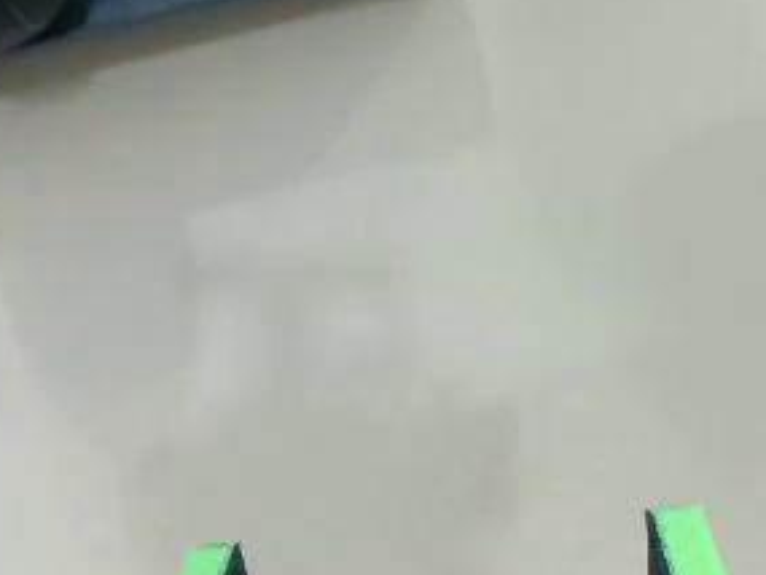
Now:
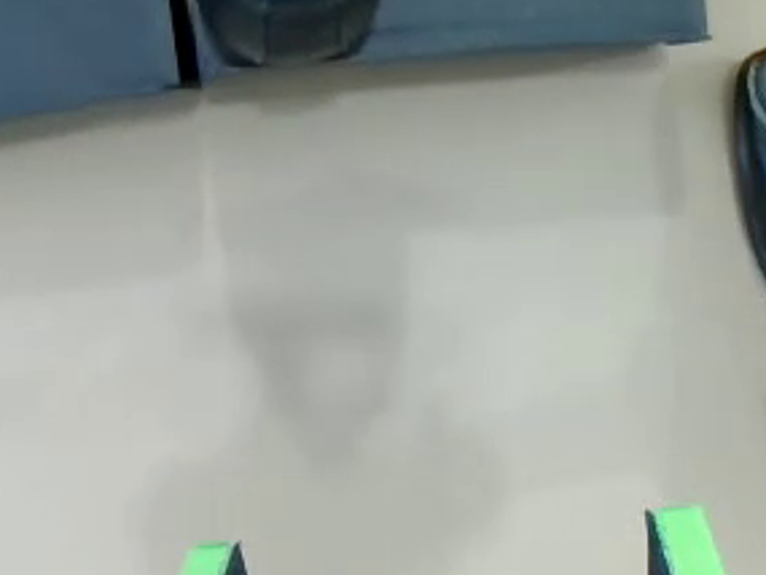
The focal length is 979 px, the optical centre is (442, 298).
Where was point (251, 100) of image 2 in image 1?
[7, 93]
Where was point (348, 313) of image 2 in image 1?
[132, 307]
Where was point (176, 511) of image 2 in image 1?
out of view
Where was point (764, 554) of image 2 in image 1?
[636, 511]
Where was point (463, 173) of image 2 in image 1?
[238, 136]
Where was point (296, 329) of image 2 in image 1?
[82, 332]
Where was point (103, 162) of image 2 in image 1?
out of view
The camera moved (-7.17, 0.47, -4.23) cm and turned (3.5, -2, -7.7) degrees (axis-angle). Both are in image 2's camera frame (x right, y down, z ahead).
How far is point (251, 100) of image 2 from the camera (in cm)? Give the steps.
Match in image 1: (7, 93)
Lens distortion: too large to triangulate
Depth ≈ 43.1 cm
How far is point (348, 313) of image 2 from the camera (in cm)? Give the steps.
Match in image 1: (132, 307)
Lens distortion: too large to triangulate
Depth ≈ 42.8 cm
